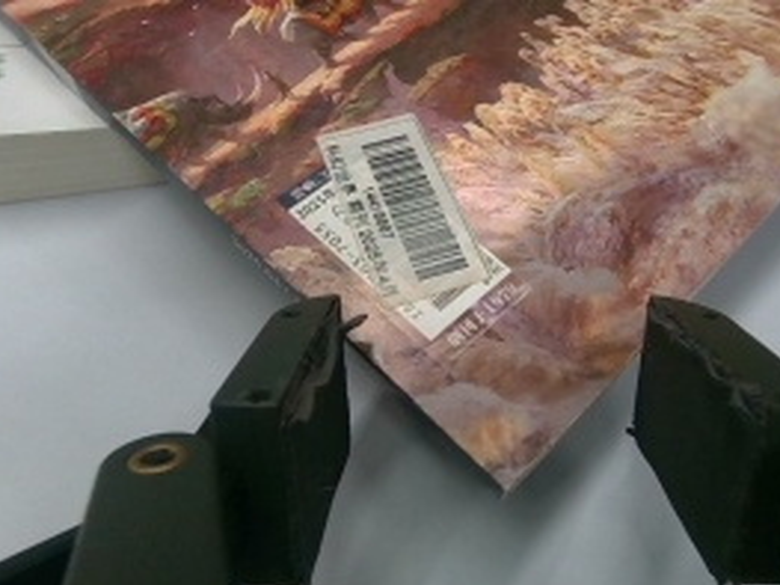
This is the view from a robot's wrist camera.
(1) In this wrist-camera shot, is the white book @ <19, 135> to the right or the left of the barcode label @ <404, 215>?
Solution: left
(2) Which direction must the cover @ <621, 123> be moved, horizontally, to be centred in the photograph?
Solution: left
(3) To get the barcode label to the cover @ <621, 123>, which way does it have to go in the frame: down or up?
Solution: up
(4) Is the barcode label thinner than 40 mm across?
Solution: yep
